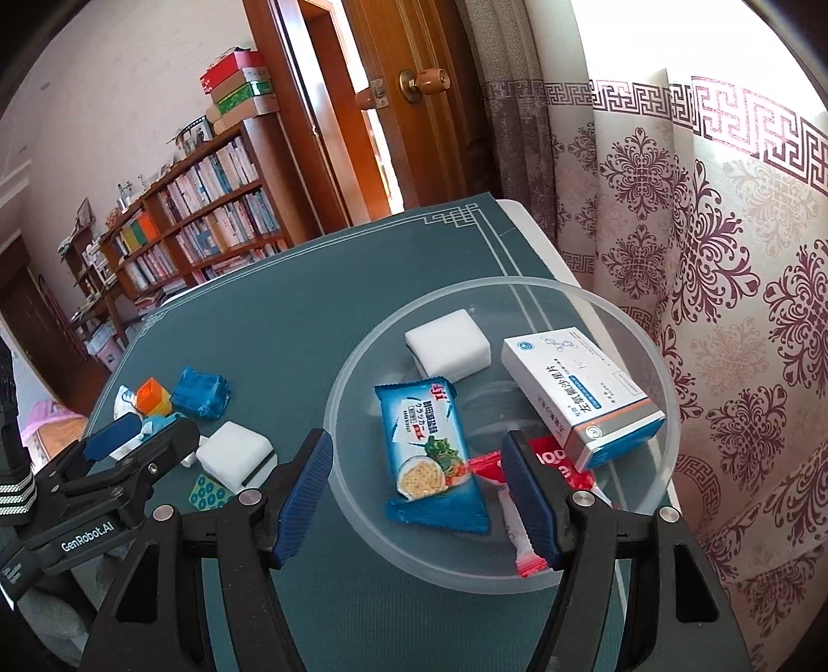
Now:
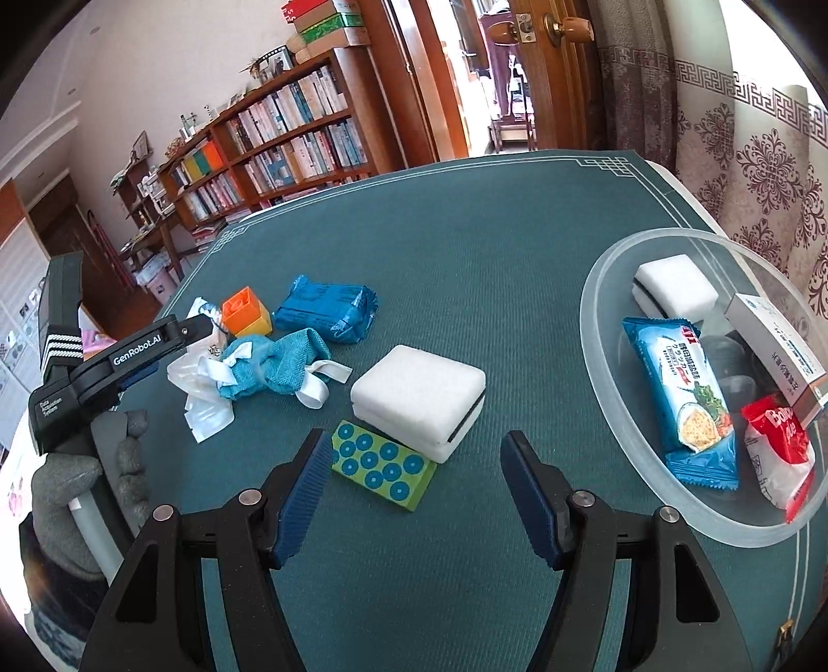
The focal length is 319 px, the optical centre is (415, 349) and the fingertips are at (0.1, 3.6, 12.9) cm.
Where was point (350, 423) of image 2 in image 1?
[204, 476]
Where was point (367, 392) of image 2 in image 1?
[202, 456]
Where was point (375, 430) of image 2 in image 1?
[215, 479]
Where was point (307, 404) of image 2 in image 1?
[184, 464]
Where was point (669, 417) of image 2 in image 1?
[389, 471]
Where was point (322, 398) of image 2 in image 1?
[189, 460]
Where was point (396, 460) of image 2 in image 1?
[223, 499]
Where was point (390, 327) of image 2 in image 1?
[240, 403]
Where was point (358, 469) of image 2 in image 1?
[206, 505]
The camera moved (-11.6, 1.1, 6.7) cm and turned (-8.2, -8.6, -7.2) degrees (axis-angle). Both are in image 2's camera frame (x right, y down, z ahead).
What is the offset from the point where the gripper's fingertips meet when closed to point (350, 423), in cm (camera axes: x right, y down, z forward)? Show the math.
Match in image 1: (204, 476)
Lens distortion: too large to triangulate
Estimated depth ≈ 17.7 cm
Right of the camera ≈ -3.8 cm
Down from the camera ≈ 4.2 cm
From the fingertips = (right, down, depth) − fingertips = (-3.8, 4.2, 17.7) − (0.1, 3.6, 12.9) = (-3.9, 0.6, 4.8) cm
Is that point where the fingertips would close? no
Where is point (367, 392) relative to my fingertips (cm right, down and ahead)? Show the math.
Match in image 1: (202, 456)
Lens distortion: too large to triangulate
Estimated depth ≈ 16.0 cm
Right of the camera = (x − centre x) × depth / focal length = (367 − 415) × 16.0 / 319 = -2.4 cm
Down from the camera = (y − centre y) × depth / focal length = (392 − 349) × 16.0 / 319 = 2.2 cm
From the fingertips = (right, down, depth) − fingertips = (-2.4, 2.2, 16.0) − (0.1, 3.6, 12.9) = (-2.5, -1.4, 3.1) cm
Is that point where the fingertips would close? no
